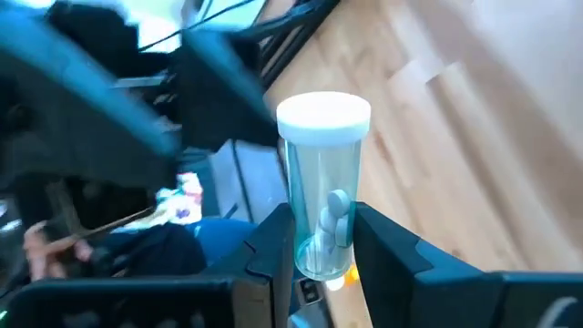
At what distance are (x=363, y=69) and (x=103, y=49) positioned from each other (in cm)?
39.6

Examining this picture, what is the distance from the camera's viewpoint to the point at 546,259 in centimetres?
28.8

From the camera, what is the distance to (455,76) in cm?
35.5

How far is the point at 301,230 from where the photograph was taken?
95 millimetres

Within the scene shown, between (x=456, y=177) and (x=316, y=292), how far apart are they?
0.970 ft

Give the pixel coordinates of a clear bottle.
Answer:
(321, 182)

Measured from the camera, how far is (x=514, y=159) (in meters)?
0.308

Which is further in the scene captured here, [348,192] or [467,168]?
[467,168]

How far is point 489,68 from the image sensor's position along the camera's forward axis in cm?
32.6

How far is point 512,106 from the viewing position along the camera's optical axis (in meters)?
0.309

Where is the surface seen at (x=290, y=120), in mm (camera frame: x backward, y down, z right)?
(-76, -11, -2)

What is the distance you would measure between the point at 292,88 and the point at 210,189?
2.243m

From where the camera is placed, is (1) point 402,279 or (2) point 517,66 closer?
(1) point 402,279

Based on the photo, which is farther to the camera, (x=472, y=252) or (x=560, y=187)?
(x=472, y=252)

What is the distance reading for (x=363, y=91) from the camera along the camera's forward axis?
0.460m

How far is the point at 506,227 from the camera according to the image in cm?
31.4

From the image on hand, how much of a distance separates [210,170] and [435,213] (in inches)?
102.04

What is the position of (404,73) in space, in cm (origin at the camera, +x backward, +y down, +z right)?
(-40.6, -12.5, 14.7)
